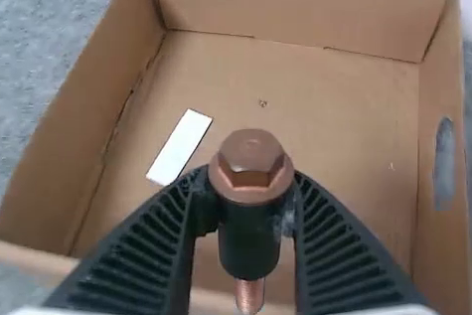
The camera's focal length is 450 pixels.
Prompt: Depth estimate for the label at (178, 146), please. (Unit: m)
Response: 0.278

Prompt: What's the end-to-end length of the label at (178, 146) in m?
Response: 0.053

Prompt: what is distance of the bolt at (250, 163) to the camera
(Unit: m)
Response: 0.113

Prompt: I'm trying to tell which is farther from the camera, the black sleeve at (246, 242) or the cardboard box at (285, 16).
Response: cardboard box

